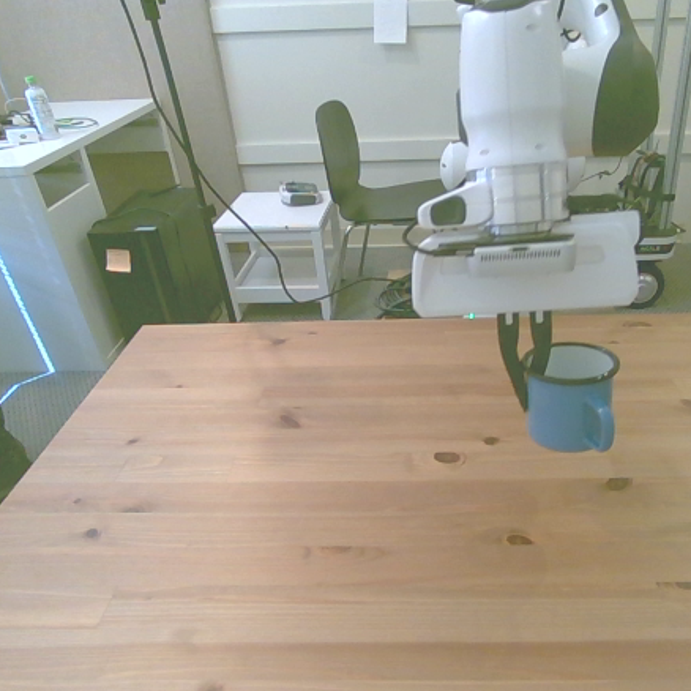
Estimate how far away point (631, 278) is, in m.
0.53
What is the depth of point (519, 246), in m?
0.53
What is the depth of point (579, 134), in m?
0.56
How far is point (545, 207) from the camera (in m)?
0.50
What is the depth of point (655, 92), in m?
0.54
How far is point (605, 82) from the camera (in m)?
0.53
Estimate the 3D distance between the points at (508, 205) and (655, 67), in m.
0.19
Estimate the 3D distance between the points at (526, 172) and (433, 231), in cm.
9.0
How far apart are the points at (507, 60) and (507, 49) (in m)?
0.008
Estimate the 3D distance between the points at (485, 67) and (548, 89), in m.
0.05
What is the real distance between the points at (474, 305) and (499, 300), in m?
0.02
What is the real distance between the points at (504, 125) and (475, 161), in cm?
3.7
